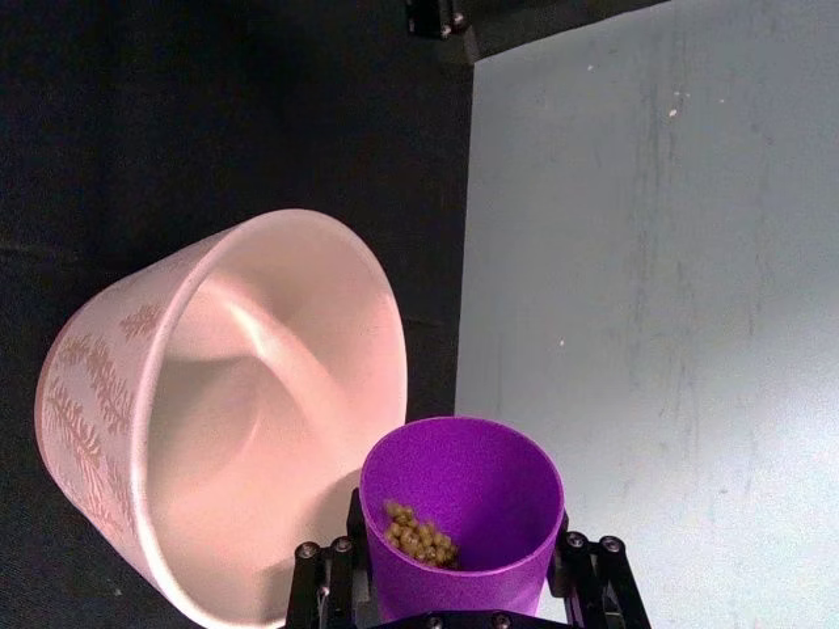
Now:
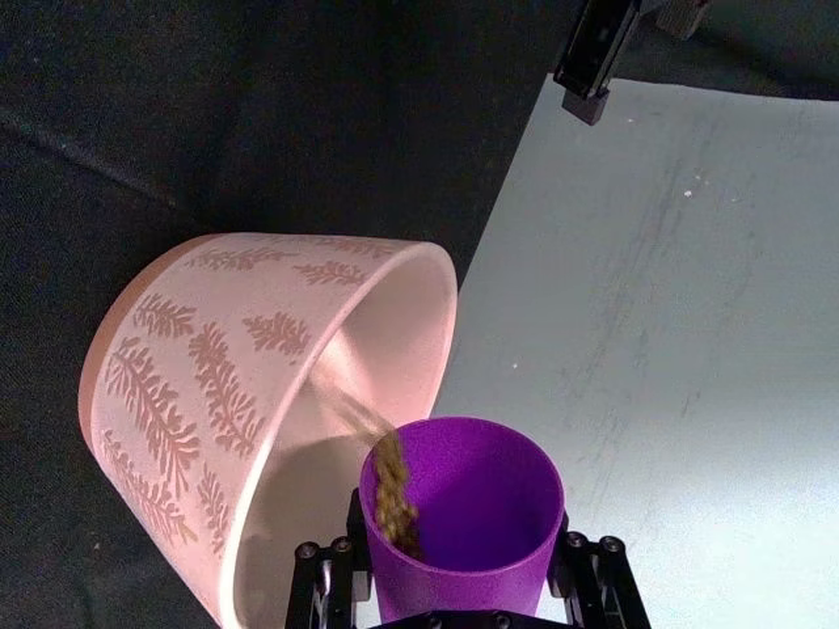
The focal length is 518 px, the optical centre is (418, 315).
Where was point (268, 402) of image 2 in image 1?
[133, 380]
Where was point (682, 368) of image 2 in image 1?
[732, 286]
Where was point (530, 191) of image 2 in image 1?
[518, 171]
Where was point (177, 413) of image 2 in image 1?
[84, 424]
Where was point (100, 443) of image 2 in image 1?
[62, 484]
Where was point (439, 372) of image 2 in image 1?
[398, 343]
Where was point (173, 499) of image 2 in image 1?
[100, 501]
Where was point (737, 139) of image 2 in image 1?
[703, 41]
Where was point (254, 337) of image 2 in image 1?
[126, 332]
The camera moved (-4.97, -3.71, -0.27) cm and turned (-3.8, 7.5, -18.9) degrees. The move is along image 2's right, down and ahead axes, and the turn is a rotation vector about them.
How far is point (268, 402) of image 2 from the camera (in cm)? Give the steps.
Match in image 1: (133, 380)
Lens distortion: small
With the camera's turn undone = (133, 380) rotated by (3.8, -7.5, 18.9) degrees = (38, 234)
Parallax in x = 38 - 268 = -230 px
Pixels from centre = 38 - 418 = -380 px
Depth = (focal length × move right - pixels from centre × move ahead) / parallax = (518 × (-4.97) - (-380) × (-0.27)) / (-230) = (-2574.46 - 102.6) / (-230) = -2677.06 / (-230) = 11.6 cm
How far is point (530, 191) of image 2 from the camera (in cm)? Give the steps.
Match in image 1: (518, 171)
Lens distortion: small
With the camera's turn undone = (518, 171) rotated by (3.8, -7.5, 18.9) degrees = (498, 167)
Parallax in x = 498 - 530 = -32 px
Pixels from centre = 498 - 418 = 80 px
Depth = (focal length × move right - pixels from centre × move ahead) / parallax = (518 × (-4.97) - 80 × (-0.27)) / (-32) = (-2574.46 - (-21.6)) / (-32) = -2552.86 / (-32) = 79.8 cm
